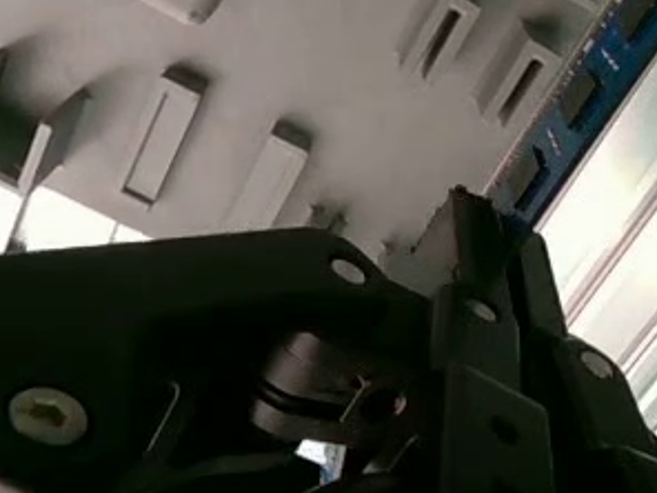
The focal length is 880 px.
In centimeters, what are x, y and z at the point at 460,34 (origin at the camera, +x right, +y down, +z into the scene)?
(4.9, -7.7, 32.5)

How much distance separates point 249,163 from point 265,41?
51mm

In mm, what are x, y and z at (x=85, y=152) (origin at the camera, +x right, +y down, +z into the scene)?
(-100, -38, 381)

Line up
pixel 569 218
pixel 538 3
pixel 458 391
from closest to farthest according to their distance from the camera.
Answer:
pixel 458 391 → pixel 538 3 → pixel 569 218

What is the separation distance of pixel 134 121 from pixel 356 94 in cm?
9.1

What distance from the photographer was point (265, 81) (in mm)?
360

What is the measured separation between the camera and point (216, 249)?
0.110 metres

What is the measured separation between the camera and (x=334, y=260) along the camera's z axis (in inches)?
4.72

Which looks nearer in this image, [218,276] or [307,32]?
[218,276]

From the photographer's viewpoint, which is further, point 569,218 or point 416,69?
point 569,218

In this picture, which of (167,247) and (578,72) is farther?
(578,72)

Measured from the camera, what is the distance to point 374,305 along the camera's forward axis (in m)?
0.115

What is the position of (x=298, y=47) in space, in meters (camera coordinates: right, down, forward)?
(-0.011, -0.077, 0.354)

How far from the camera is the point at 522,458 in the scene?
0.297 feet

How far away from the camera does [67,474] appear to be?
0.073 metres

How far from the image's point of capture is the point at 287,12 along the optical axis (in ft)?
1.142

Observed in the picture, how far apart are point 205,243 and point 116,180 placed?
0.274m

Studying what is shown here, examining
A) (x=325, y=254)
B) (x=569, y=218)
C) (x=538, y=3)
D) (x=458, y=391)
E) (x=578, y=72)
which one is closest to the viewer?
(x=458, y=391)

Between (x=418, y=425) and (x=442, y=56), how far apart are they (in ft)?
0.824

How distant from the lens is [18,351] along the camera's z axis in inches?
3.26

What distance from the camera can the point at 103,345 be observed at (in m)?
0.088
